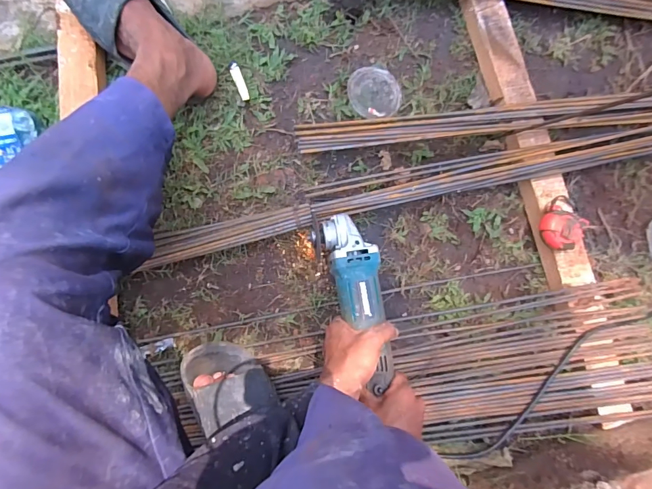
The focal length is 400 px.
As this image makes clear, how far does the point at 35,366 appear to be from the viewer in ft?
0.82

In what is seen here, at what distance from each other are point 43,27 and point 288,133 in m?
0.41

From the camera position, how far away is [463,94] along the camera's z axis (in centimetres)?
67.9

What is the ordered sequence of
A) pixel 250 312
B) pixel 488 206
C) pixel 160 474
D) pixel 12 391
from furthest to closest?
1. pixel 488 206
2. pixel 250 312
3. pixel 160 474
4. pixel 12 391

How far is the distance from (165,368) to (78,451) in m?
0.30

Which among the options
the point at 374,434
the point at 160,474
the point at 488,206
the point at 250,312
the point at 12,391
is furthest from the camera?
the point at 488,206

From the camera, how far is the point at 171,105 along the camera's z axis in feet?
1.69

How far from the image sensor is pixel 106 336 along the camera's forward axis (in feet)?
1.00

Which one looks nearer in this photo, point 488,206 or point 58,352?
point 58,352

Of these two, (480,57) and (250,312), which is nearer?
(250,312)

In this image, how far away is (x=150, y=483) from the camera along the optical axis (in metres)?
0.34

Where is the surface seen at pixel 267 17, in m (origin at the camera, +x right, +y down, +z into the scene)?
(-0.097, -0.377, 0.656)

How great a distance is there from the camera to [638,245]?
0.70m

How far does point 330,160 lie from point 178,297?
320 mm

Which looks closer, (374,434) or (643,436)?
(374,434)

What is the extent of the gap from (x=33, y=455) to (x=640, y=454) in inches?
28.08

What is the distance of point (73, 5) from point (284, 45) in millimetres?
303

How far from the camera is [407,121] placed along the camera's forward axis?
2.056 feet

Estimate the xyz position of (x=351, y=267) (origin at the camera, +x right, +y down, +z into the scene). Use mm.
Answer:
(33, 31, 523)

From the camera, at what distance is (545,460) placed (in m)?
0.59

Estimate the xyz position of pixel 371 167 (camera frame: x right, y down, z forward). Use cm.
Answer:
(7.3, -12.5, 64.9)

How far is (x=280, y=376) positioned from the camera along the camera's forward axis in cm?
58.5

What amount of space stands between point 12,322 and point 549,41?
87.1cm
